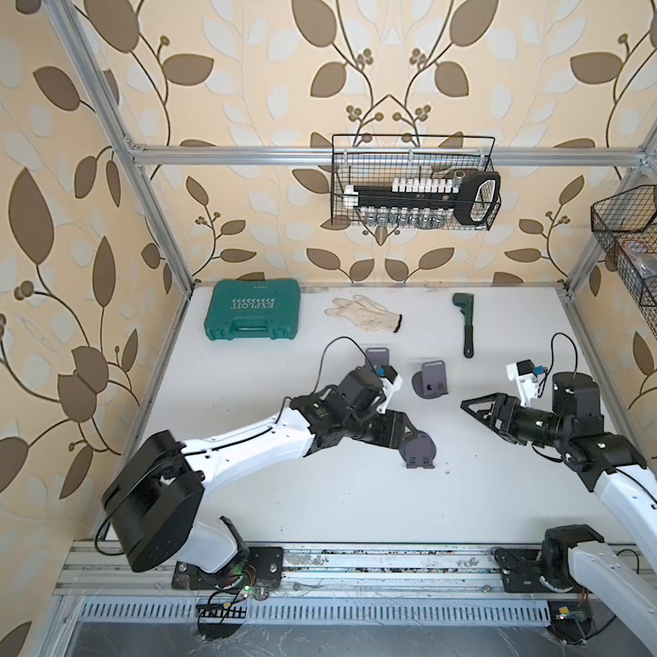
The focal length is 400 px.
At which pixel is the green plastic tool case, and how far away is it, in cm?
(237, 308), 111.3 cm
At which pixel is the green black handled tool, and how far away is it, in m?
(466, 303), 1.165 m
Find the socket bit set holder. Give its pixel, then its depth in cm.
(465, 198), 84.5 cm
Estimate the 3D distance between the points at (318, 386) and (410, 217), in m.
0.444
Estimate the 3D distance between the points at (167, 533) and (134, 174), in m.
0.849
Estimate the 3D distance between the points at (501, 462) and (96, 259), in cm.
98.0
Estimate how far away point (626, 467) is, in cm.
53.9
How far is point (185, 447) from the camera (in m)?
0.468
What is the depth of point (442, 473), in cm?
87.7
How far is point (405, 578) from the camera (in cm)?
74.9
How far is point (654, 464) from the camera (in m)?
0.929
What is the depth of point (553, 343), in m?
0.695
